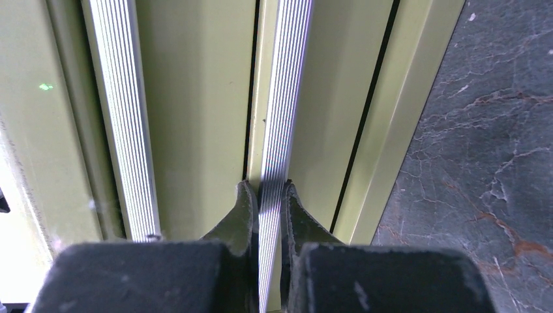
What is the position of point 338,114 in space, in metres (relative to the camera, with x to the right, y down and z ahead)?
(0.030, -0.021, 0.135)

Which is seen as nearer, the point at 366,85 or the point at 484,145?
the point at 484,145

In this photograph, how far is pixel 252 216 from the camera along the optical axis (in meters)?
0.100

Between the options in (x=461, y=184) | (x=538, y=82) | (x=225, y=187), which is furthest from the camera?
(x=225, y=187)

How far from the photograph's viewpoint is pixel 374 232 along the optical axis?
170 mm

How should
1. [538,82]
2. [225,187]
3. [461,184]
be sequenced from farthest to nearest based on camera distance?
[225,187] → [461,184] → [538,82]

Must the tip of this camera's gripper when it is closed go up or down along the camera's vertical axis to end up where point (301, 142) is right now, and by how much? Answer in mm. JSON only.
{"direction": "up", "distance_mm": 24}

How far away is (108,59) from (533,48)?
0.138 meters

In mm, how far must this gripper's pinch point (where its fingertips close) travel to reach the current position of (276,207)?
44

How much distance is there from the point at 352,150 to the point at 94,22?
0.121m

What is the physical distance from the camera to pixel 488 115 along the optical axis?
104 mm

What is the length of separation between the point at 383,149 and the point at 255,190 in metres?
0.067

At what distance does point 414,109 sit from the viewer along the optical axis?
131 millimetres

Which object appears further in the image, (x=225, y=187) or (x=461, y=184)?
(x=225, y=187)

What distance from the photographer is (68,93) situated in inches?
3.62

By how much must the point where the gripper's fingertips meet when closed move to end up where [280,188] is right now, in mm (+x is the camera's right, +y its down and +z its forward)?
(4, -3, -21)

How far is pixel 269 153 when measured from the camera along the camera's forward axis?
0.394 ft

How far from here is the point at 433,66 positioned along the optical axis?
0.122 metres

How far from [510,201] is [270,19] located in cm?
10.6

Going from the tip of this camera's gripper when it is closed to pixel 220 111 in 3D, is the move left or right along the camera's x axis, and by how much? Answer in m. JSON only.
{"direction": "left", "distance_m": 0.022}

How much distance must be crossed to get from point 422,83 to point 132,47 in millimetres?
118

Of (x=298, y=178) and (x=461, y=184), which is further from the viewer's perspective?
(x=298, y=178)

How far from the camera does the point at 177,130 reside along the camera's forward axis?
120mm

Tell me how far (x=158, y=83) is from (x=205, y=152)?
0.116 feet

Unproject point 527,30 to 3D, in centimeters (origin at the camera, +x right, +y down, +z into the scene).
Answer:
(8.2, -4.1, 9.2)

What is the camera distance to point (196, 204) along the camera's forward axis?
14.1cm

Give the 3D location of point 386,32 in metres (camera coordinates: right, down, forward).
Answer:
(0.048, -0.054, 0.120)
